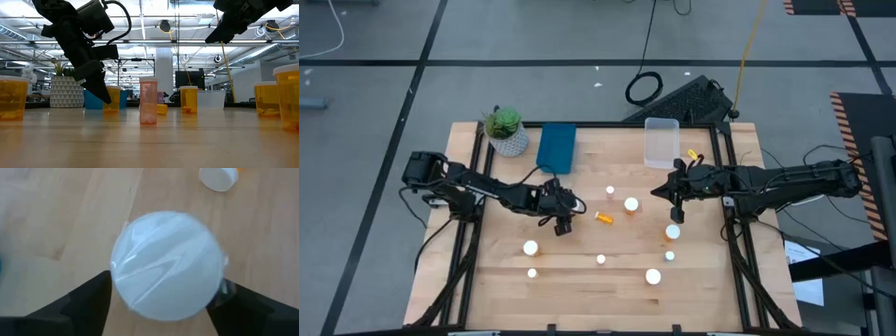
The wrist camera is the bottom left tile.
1. Report the depth value at the surface at (278, 285). Tell me briefly.
12.9 cm from the camera.
2. Which of the surface at (168, 276) and the surface at (74, 176) is at the greater distance from the camera? Tell me briefly.
The surface at (74, 176).
3. Which one is less deep in the scene, the surface at (191, 262) or the surface at (243, 222)? Tell me briefly.
The surface at (191, 262), I think.
4. How far is the white cap at pixel (167, 265) from where the picture was taken? Tell me briefly.
Close to 7.0 cm.
